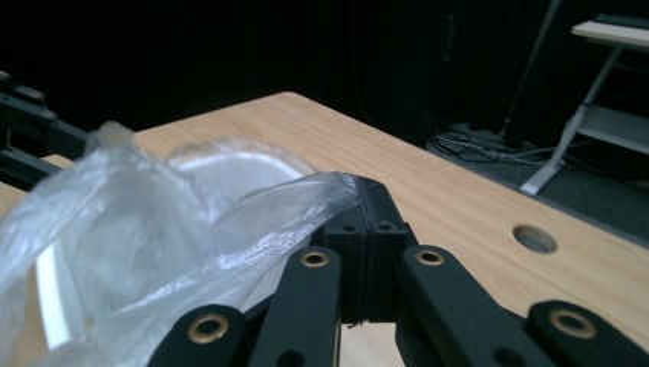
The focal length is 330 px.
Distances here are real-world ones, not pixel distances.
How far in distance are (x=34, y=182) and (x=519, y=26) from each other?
2243 millimetres

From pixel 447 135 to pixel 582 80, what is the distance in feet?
2.404

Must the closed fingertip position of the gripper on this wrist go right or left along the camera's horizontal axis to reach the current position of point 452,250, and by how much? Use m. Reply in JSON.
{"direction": "right", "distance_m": 0.136}

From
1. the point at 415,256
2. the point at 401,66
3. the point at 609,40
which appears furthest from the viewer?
the point at 401,66

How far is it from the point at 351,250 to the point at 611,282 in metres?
0.415

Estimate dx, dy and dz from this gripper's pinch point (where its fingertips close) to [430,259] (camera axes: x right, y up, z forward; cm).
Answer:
(1.4, -1.0, -4.1)

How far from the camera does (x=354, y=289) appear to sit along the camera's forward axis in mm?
82

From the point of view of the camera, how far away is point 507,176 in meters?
1.779

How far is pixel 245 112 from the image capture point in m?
0.633

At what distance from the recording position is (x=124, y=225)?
0.518 ft

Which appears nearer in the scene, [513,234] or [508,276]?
[508,276]

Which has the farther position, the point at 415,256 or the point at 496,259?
the point at 496,259

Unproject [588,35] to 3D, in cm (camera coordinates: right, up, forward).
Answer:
(96.6, 53.9, 120.7)

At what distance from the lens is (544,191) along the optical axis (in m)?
1.687

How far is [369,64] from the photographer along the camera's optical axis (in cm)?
167.2

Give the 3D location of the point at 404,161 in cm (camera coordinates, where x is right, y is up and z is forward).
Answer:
(12.8, 3.5, 52.7)

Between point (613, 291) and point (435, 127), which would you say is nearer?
point (613, 291)

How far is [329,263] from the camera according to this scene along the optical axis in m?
0.069

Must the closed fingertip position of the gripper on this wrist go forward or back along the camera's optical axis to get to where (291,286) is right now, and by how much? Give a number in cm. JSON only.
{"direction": "back", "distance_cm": 5.0}

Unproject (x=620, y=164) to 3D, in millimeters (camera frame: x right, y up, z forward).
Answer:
(1621, 103, 1804)

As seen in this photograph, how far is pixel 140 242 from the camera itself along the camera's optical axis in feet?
0.512

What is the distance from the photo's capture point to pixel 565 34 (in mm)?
1719

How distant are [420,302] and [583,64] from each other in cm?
224.2

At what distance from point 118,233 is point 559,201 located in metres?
1.941

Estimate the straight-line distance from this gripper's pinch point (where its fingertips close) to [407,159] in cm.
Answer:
44.2

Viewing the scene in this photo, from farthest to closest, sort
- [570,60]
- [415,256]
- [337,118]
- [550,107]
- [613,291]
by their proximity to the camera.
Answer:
1. [550,107]
2. [570,60]
3. [337,118]
4. [613,291]
5. [415,256]

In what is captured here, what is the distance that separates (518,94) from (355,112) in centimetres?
101.3
